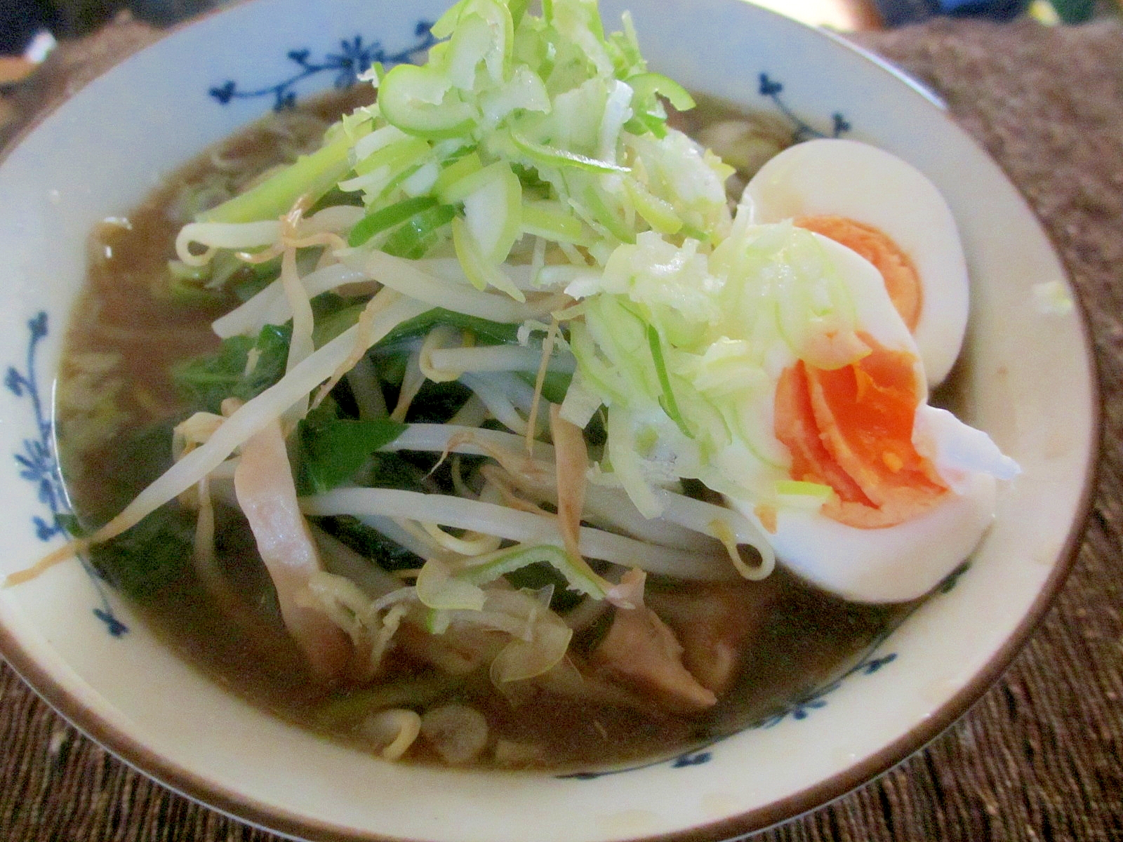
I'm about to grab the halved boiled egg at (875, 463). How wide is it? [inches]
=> 1.6 in
